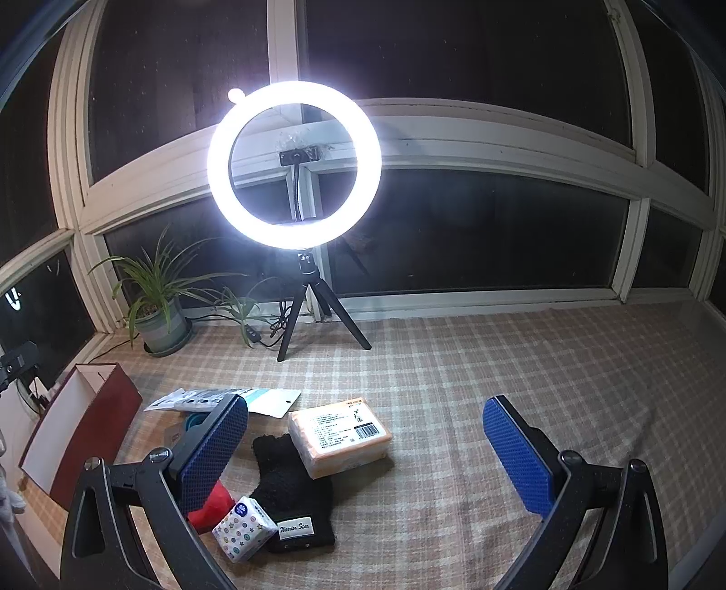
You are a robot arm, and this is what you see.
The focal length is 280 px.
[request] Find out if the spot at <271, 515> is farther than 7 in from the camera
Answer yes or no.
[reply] yes
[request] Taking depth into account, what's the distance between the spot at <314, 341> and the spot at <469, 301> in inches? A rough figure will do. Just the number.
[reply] 14
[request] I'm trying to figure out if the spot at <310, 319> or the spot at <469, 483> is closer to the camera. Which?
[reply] spot at <469, 483>
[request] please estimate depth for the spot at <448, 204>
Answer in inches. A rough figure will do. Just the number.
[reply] 21
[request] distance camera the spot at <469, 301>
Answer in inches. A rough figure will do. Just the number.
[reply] 25
